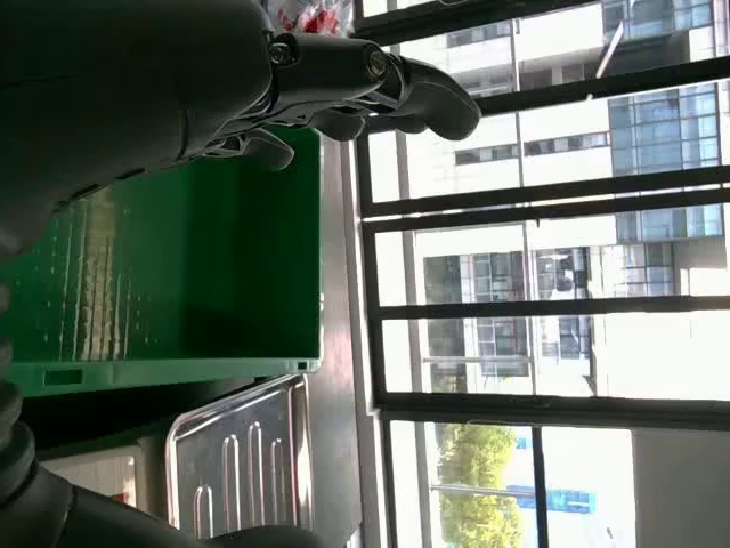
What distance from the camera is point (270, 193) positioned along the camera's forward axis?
55.1cm

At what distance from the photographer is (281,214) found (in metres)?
0.543

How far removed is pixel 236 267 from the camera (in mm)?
542

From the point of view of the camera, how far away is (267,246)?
1.775 feet

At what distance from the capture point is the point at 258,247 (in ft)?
1.782

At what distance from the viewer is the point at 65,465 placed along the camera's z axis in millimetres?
287
